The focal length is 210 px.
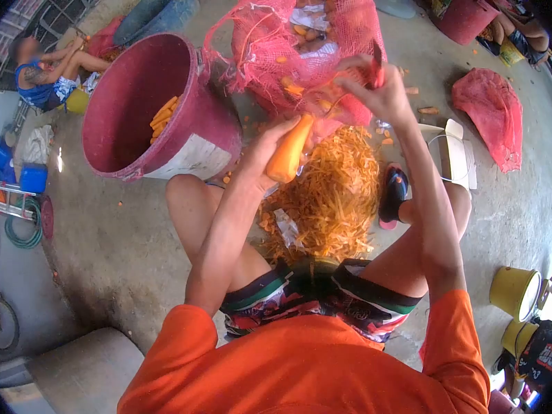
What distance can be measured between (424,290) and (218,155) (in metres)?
0.713

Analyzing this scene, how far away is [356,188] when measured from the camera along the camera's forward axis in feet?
2.295

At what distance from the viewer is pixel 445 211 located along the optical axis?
0.833ft

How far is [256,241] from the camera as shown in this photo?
894mm

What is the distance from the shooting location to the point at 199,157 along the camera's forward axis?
0.600m

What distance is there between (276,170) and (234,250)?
0.147m

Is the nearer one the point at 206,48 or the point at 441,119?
the point at 206,48

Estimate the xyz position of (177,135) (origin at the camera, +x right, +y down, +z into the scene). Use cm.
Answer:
(-22.0, -16.2, 42.7)

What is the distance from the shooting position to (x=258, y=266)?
1.454 feet

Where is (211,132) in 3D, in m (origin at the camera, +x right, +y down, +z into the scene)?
(-0.185, -0.217, 0.571)

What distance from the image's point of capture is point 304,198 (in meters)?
0.781

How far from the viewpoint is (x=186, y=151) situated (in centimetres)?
51.0

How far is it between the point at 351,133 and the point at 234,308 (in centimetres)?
77.4

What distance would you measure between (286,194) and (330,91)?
1.829 ft

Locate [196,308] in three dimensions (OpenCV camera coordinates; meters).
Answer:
(-0.134, 0.174, 0.317)

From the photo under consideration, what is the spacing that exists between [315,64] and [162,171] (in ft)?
1.549

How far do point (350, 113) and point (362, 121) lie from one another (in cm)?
3.3

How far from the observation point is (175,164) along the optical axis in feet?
1.722

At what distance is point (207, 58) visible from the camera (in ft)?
1.320
